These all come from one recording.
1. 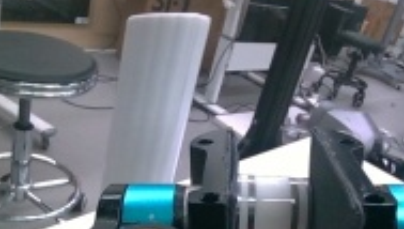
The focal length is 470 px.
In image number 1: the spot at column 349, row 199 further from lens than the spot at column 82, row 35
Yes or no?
no
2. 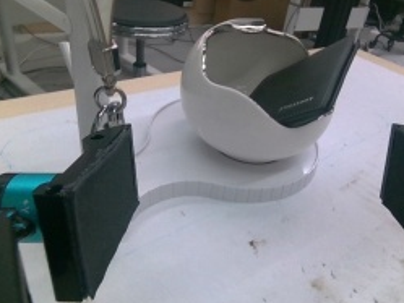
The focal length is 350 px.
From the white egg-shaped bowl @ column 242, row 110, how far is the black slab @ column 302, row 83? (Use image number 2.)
0.06 meters or so.
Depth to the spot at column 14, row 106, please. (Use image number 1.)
About 1.88 meters.
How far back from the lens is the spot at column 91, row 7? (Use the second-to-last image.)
The camera is 2.79 meters from the spot at column 91, row 7.
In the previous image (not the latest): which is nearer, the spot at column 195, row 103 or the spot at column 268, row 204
The spot at column 268, row 204 is nearer the lens.
